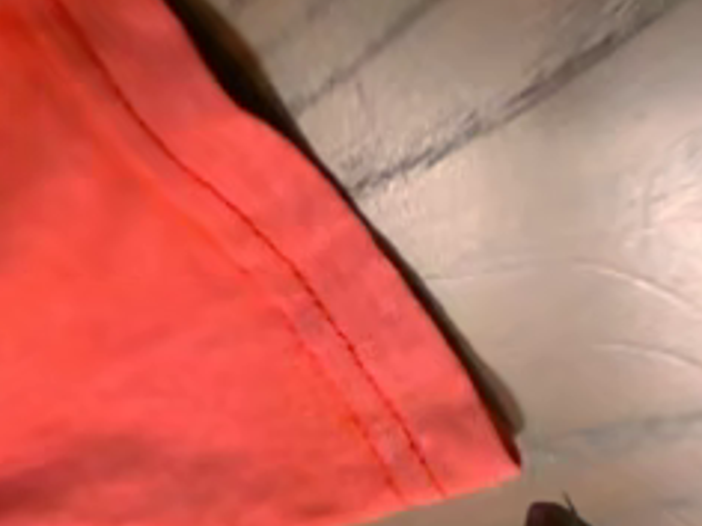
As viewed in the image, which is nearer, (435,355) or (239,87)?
(239,87)

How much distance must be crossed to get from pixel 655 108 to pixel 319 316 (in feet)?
0.176

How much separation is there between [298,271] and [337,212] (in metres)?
0.012

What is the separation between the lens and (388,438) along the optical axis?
0.510 feet

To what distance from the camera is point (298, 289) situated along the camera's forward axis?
140mm

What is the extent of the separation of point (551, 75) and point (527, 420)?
0.186ft

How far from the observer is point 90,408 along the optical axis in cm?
15.8

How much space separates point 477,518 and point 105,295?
0.072 meters

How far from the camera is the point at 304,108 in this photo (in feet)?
0.404

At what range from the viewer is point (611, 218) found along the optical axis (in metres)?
0.128

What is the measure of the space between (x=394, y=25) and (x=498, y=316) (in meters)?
0.046

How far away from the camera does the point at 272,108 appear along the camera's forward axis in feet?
0.405

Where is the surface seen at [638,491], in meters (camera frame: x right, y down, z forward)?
(0.044, 0.035, 0.157)

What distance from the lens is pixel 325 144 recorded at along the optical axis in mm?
126

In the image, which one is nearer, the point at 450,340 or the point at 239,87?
the point at 239,87

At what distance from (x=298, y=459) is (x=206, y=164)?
5.6cm

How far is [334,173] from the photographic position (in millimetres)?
128

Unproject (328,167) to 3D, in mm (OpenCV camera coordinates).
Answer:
(-3, -13, 128)

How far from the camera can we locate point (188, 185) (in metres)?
0.131

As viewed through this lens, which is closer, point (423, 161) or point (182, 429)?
point (423, 161)

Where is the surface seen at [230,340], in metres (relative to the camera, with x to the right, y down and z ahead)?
(-0.019, 0.012, 0.147)
